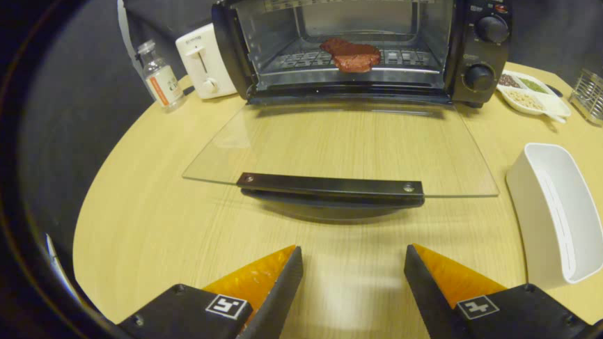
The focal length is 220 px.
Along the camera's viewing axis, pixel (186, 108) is 42 cm out.
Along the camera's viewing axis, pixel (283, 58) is 33 cm out.
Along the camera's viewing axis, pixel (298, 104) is 30 cm out.
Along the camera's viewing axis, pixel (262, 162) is 24 cm out.
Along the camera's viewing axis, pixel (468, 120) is 22 cm out.
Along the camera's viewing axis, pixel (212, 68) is 33 cm out.
